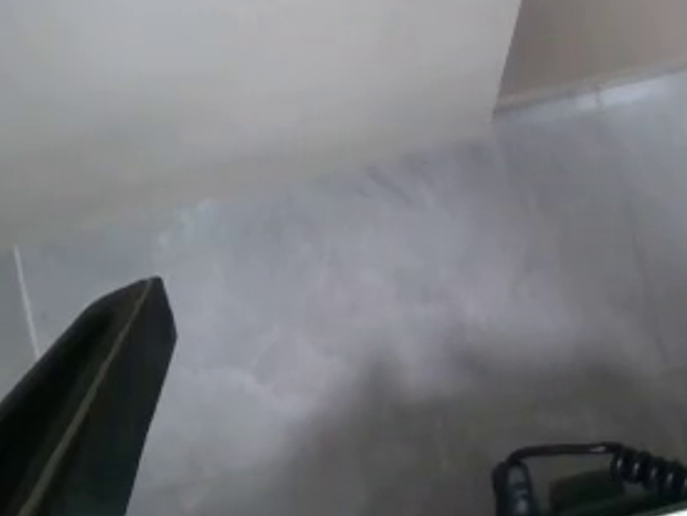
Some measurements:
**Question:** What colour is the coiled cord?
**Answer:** The coiled cord is black.

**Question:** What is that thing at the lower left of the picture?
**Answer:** It's a dark, pointed piece that looks like a gripper finger.

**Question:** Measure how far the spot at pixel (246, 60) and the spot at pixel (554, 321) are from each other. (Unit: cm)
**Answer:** roughly 38.1 cm

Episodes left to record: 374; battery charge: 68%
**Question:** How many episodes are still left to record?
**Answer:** 374 episodes

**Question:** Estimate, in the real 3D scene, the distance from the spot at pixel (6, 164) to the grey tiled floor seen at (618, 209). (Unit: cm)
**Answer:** roughly 49.1 cm

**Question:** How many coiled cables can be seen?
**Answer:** One

